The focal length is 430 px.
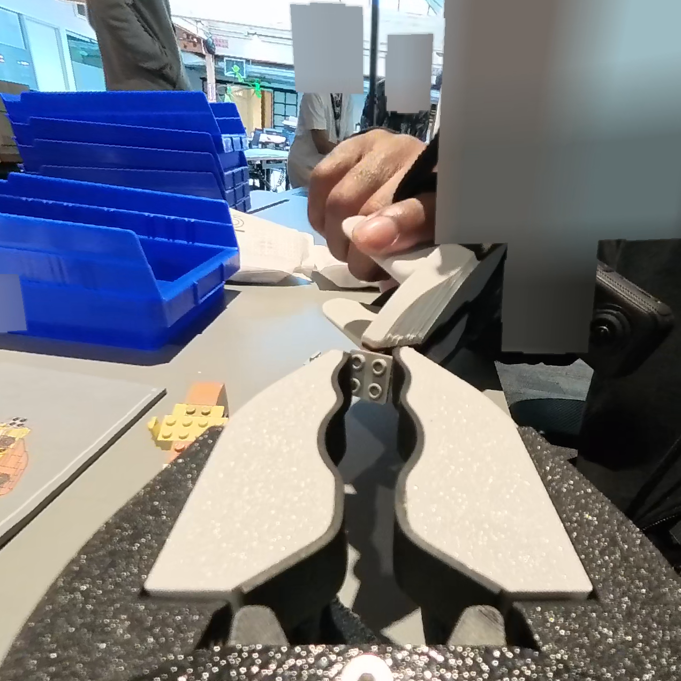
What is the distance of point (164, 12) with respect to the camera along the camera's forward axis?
1381 mm

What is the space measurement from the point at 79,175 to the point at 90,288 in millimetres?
443

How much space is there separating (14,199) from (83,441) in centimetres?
42.0

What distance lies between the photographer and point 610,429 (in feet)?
0.853

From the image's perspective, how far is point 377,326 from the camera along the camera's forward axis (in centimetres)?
15.0

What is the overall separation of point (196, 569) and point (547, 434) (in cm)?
46.1

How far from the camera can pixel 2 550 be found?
19.8cm

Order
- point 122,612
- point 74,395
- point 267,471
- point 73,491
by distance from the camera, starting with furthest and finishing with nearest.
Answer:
point 74,395, point 73,491, point 267,471, point 122,612

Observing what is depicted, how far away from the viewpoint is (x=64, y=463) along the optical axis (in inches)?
9.84

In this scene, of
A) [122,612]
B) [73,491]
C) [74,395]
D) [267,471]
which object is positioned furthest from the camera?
[74,395]

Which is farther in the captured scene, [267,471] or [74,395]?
[74,395]

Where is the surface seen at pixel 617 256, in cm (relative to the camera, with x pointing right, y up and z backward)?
(19.6, 5.7, -29.8)

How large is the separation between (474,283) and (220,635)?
156 mm

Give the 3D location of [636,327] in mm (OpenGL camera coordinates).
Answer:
(149, 5, -207)

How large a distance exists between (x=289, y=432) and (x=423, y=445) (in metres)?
0.028

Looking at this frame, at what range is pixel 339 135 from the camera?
2.126 metres

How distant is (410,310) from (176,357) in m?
0.287

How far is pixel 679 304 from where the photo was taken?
237 mm

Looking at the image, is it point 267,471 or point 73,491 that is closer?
point 267,471

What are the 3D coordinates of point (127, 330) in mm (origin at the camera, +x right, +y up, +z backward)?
(-177, 5, -384)

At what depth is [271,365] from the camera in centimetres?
38.9

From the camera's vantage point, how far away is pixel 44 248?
1.161ft

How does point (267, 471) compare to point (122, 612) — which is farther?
point (267, 471)
